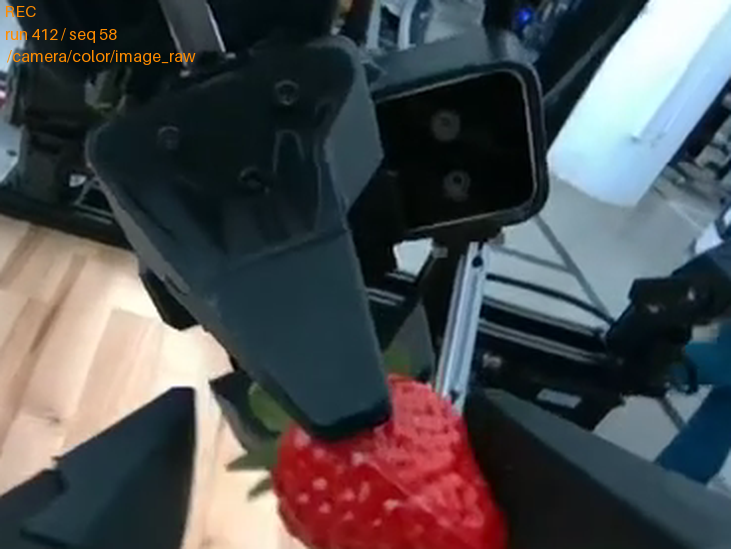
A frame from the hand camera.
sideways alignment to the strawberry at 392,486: 5 mm right.
